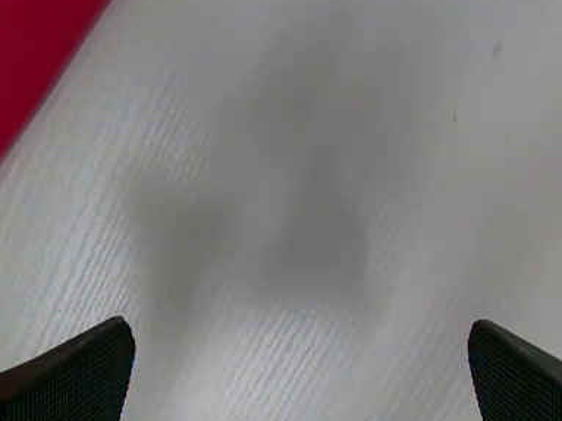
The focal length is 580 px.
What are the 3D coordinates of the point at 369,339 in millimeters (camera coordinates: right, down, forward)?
(34, 50, 218)

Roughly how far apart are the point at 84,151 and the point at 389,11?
116 millimetres

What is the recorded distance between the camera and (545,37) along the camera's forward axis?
211 millimetres

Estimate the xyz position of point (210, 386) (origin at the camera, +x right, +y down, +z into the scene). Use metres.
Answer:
(-0.027, 0.067, 0.215)

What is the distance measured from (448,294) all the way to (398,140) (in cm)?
6.3

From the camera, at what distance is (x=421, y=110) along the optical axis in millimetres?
210

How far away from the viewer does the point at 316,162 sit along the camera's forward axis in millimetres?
208

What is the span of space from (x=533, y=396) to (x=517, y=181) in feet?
0.42

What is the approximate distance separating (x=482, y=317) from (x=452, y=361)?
21mm

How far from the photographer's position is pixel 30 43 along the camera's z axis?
189 millimetres

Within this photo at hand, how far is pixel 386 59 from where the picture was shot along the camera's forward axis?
207 mm

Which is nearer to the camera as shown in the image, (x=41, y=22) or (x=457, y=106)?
(x=41, y=22)

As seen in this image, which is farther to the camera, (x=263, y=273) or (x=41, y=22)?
(x=263, y=273)

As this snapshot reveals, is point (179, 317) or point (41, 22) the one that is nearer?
point (41, 22)

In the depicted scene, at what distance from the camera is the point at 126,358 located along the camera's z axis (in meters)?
0.14

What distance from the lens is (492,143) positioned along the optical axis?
21.3cm

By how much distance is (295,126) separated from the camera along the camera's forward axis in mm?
206

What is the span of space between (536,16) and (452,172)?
0.06 metres

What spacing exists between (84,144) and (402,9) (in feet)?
0.39

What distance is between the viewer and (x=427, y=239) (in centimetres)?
21.6

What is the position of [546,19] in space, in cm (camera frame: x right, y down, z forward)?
(9.7, -6.9, 21.0)
